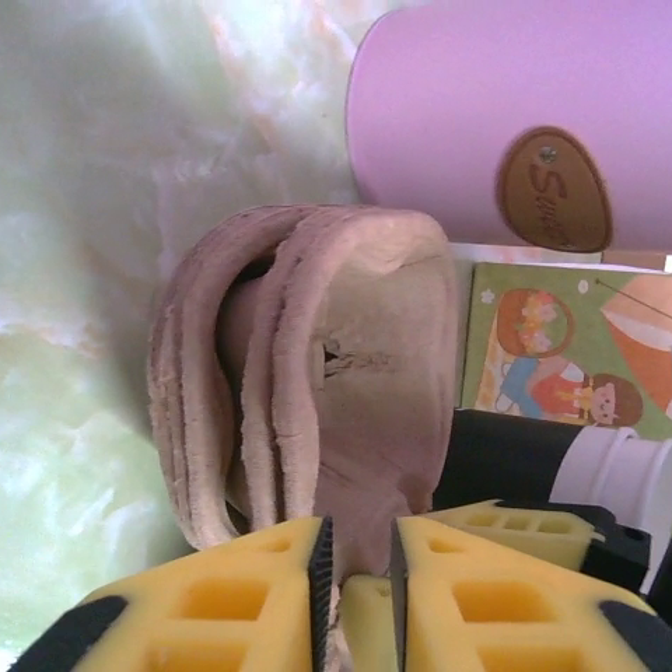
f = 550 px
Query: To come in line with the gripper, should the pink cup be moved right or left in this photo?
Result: left
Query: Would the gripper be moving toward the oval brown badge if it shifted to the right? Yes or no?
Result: yes
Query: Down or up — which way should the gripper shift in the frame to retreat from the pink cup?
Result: down
